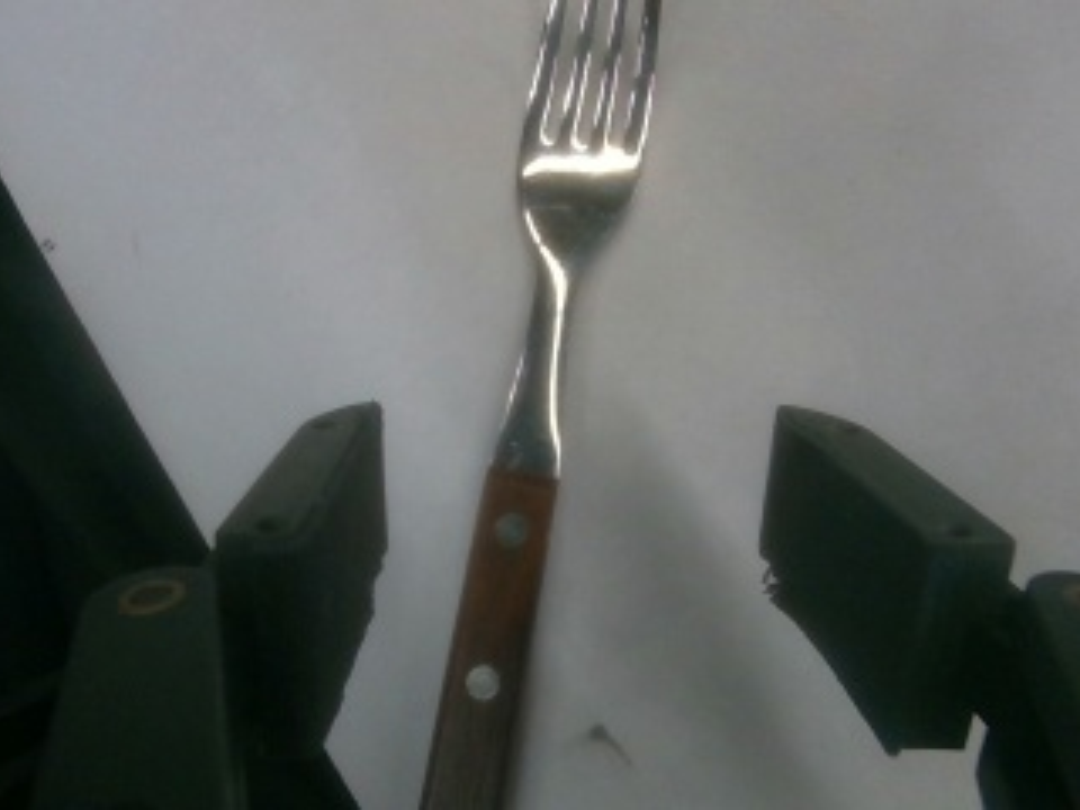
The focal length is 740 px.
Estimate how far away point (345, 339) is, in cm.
14.6
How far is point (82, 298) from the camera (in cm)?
15.1
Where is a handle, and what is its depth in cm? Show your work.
Position in the image: (480, 690)
Endpoints: (452, 636), (528, 650)
Apparent size = √((528 − 452)² + (650 − 636)²) = 77 px
Physical size ≈ 1.4 cm
Depth = focal length × physical size / apparent size = 740 × 1.4 / 77 = 13.5 cm
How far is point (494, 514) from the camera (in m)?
0.13
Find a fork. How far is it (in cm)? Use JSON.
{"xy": [585, 116], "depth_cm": 14.6}
